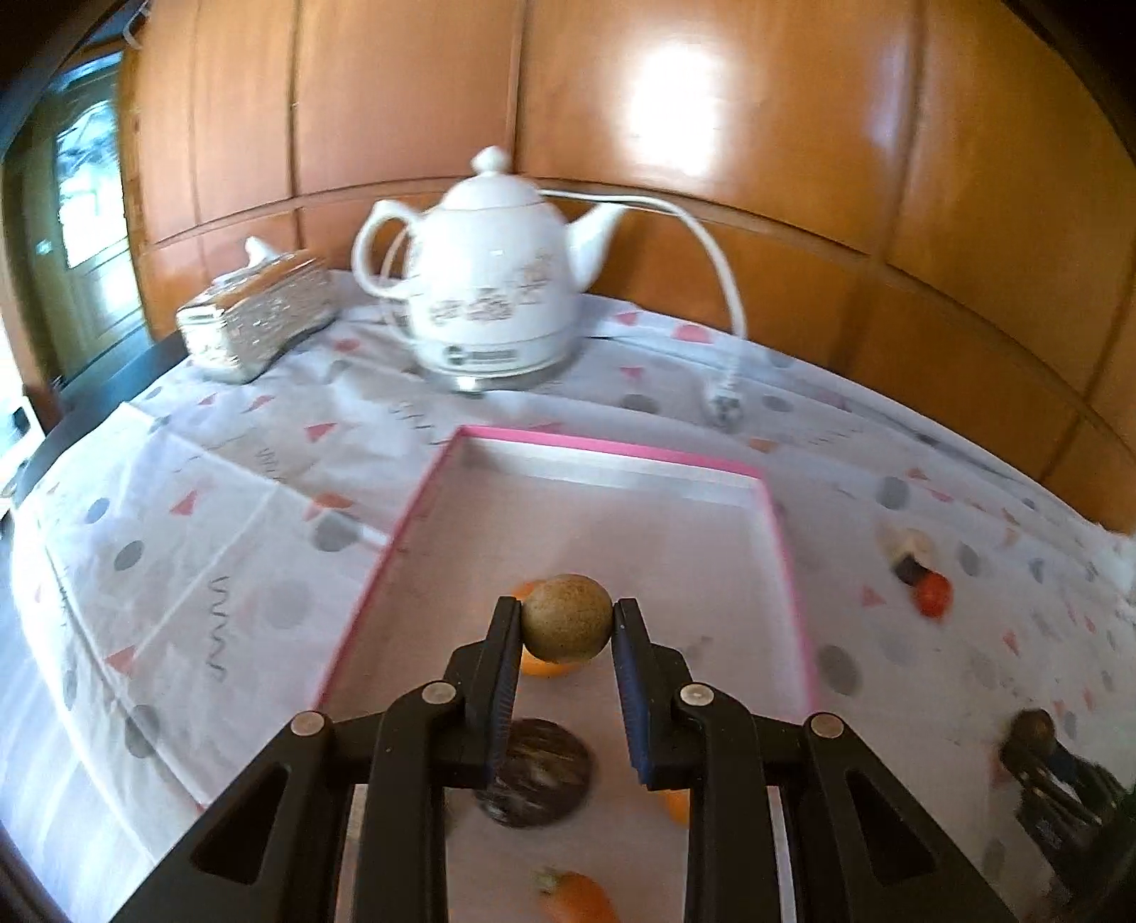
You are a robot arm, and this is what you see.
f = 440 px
Horizontal move in the image needed to bring the silver box at column 258, row 317 to the pink-rimmed tray at column 611, row 446: right.
The answer for where the round tan fruit at column 566, row 618 is vertically in the image relative to the silver box at column 258, row 317 is down.
If the robot picked up the round tan fruit at column 566, row 618, it would carry it to the silver box at column 258, row 317 by moving it to the left in the frame.
Moving the dark round fruit at column 534, row 771 over to the silver box at column 258, row 317 requires a horizontal shift in the frame to the left.
The side of the image the silver box at column 258, row 317 must move toward to reach the white kettle at column 490, row 285 is the right.
toward the dark round fruit at column 534, row 771, the camera-relative depth direction for the pink-rimmed tray at column 611, row 446: closer
the round tan fruit at column 566, row 618 is the destination; in depth from the camera, the white kettle at column 490, row 285 goes closer
The vertical direction in the picture that takes the pink-rimmed tray at column 611, row 446 to the white kettle at column 490, row 285 is up.
